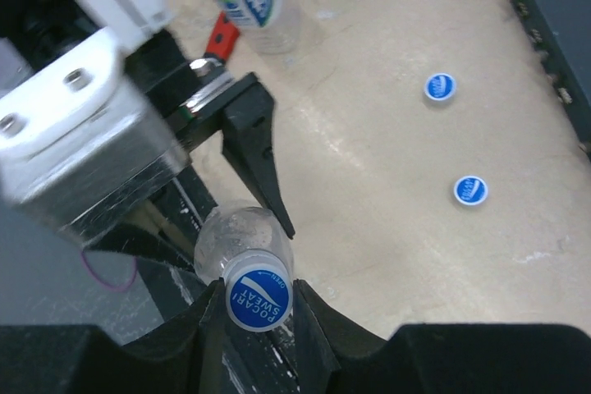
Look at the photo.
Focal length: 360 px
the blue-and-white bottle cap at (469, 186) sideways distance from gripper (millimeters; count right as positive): 202
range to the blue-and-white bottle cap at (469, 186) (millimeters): 340
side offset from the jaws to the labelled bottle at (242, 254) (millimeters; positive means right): -8
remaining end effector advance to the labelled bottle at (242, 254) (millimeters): 21
